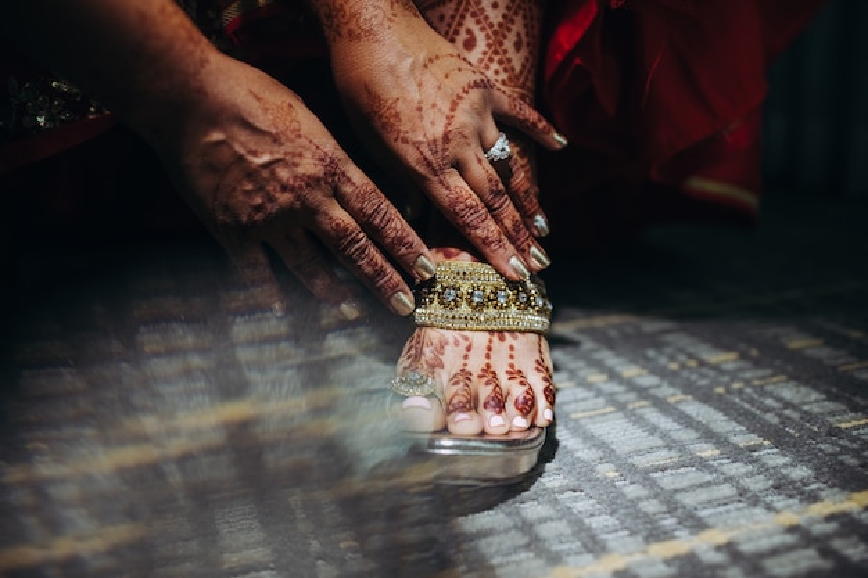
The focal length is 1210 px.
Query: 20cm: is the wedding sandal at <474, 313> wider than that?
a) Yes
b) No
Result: b)
